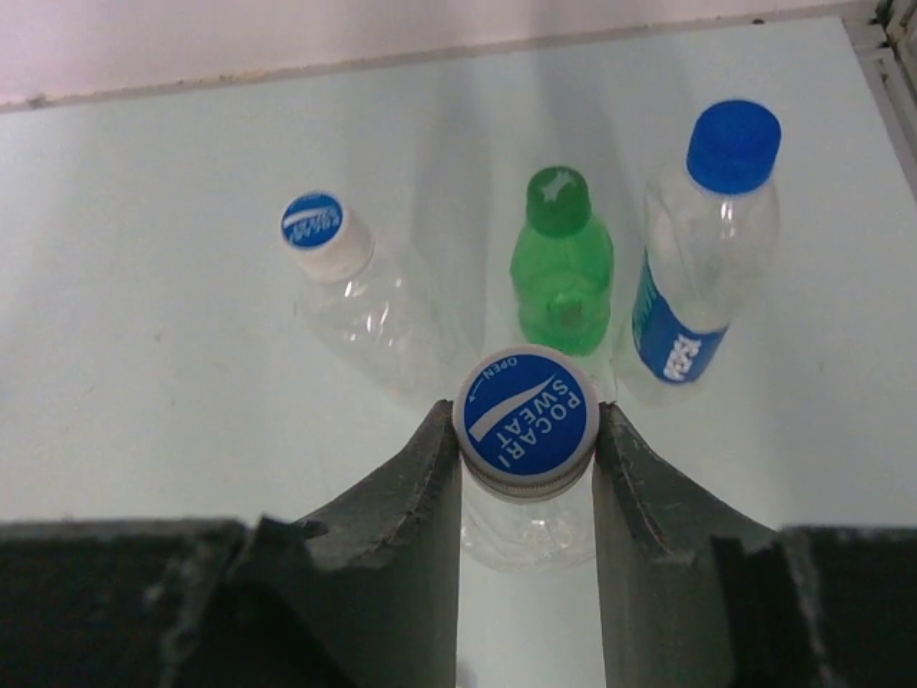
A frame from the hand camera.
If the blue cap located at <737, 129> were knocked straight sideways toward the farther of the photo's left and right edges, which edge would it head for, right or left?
Left
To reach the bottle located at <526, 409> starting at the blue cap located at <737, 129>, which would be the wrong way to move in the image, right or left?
Right
